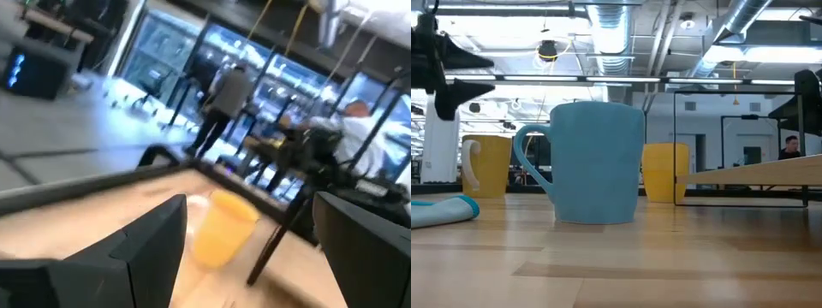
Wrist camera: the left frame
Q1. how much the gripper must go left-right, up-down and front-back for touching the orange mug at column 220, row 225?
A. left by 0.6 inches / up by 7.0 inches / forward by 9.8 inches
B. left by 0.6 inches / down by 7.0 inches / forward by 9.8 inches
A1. B. left by 0.6 inches / down by 7.0 inches / forward by 9.8 inches

